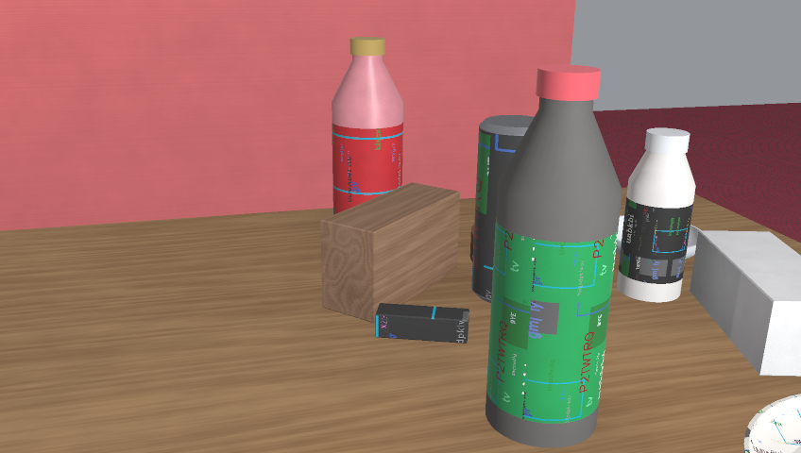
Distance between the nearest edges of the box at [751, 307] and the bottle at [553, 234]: 120 millimetres
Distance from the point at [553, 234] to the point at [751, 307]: 201 millimetres
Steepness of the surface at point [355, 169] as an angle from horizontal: 90°
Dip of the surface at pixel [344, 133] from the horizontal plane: 90°
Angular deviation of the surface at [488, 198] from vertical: 0°
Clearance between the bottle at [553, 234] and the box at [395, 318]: 60 millimetres
